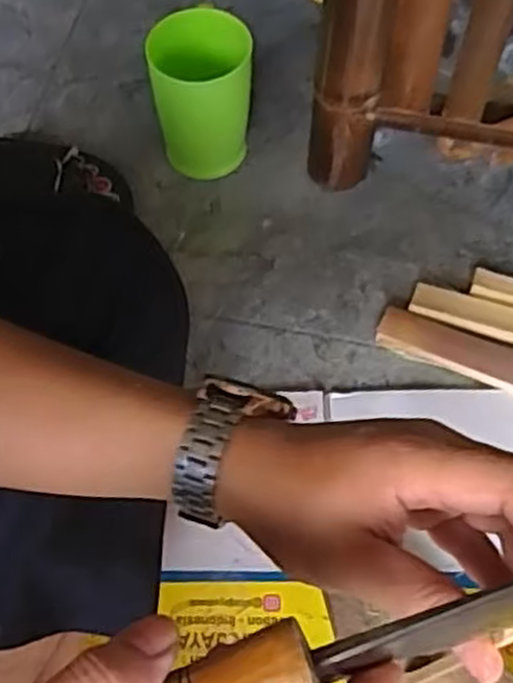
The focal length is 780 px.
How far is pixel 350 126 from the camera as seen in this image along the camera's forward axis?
67.6cm

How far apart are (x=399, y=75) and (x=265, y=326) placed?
0.747 ft

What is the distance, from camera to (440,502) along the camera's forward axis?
28.9 cm

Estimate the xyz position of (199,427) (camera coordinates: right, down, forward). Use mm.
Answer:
(-26, 38, 342)

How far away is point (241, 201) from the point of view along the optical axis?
0.74 metres

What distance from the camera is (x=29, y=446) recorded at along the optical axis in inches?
14.25

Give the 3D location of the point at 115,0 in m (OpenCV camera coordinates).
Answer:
(-0.164, -0.393, 0.895)

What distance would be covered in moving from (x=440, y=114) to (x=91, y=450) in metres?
0.44

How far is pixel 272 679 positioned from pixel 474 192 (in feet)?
1.99

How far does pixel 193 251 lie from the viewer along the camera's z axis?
714mm

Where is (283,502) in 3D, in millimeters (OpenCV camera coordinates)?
(10, 65, 316)

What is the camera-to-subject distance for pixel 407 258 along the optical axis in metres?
0.71

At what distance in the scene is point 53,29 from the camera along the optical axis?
86.0 cm

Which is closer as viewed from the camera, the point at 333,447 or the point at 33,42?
the point at 333,447

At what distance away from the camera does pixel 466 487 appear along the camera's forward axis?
28.1cm

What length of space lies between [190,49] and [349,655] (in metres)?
0.56

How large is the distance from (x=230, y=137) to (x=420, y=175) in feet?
0.61

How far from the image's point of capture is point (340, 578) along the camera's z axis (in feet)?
1.01

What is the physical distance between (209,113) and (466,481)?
0.48m
